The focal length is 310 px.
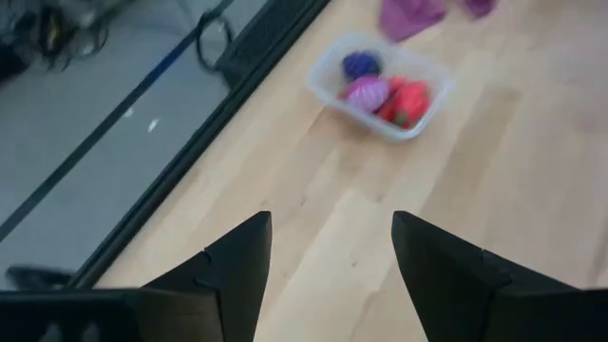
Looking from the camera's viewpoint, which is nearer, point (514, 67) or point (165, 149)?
point (514, 67)

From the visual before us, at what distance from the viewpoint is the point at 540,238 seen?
358mm

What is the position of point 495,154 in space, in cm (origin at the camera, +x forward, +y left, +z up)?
(40.6, -25.2, 2.6)

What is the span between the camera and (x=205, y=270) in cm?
6.4

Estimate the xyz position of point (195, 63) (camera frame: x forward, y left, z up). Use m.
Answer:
(1.703, 0.620, 0.618)

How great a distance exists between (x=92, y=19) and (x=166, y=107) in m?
0.815

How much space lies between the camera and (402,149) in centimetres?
42.3

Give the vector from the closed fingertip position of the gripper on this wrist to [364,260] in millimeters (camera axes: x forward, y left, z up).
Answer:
(260, -59, -85)

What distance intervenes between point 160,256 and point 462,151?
16.69 inches

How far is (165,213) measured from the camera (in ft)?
1.384

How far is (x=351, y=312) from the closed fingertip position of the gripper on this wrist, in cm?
27.9

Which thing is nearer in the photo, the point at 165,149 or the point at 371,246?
the point at 371,246

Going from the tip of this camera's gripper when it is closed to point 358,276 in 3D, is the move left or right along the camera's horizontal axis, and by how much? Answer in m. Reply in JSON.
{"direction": "right", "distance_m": 0.051}

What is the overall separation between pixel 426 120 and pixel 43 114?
208.3cm

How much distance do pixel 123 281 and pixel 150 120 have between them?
137.7 centimetres

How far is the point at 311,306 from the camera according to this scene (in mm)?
355

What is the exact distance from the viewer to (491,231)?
0.367 meters

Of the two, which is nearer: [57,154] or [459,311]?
[459,311]

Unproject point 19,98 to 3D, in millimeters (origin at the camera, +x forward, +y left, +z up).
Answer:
(1752, 1653, 437)

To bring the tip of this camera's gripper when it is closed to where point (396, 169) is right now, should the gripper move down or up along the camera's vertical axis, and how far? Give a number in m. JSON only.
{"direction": "up", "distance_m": 0.025}

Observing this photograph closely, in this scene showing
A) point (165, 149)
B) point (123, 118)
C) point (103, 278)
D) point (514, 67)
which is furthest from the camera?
point (123, 118)

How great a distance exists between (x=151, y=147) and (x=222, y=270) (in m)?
1.626

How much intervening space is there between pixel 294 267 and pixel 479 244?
0.728ft

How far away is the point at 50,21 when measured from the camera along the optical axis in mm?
1869

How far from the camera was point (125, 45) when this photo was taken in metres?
1.827

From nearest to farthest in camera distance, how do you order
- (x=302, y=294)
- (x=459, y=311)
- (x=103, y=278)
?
1. (x=459, y=311)
2. (x=302, y=294)
3. (x=103, y=278)

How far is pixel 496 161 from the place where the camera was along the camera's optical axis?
402mm
